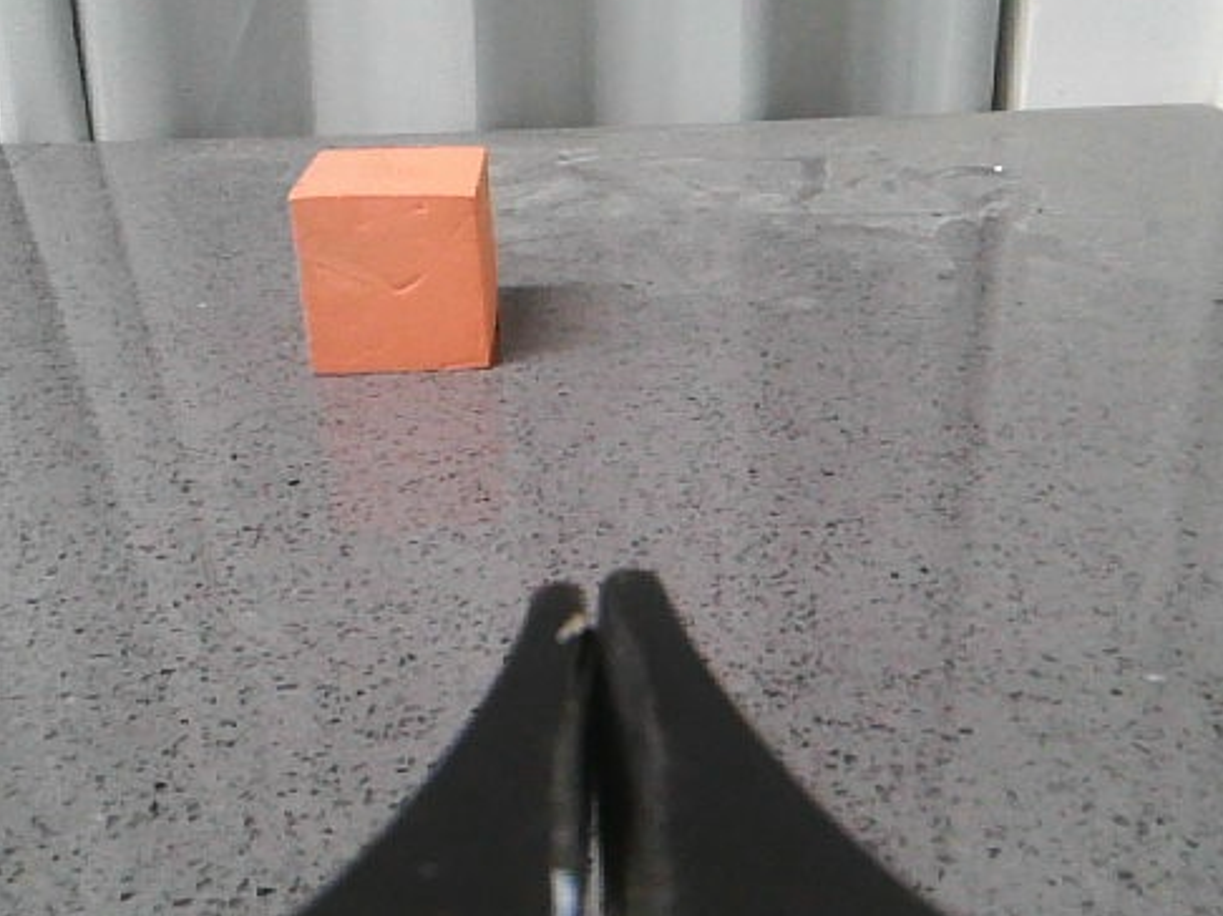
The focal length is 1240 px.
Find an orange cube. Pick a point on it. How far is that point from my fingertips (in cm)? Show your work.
Where the fingertips would meet: at (622, 673), depth ~ 11.7 cm
Orange cube: at (388, 222), depth ~ 39.6 cm
Ahead = object depth - fingertip depth = 39.6 - 11.7 = 27.9 cm
Right of the fingertips ~ -6.8 cm
Down from the fingertips ~ -6.7 cm
Distance = sqrt(ahead**2 + right**2 + down**2) = sqrt(27.9**2 + (-6.8)**2 + (-6.7)**2) = 29.5 cm
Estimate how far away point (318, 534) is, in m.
0.321
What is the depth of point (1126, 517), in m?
0.316
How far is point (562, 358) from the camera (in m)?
0.422
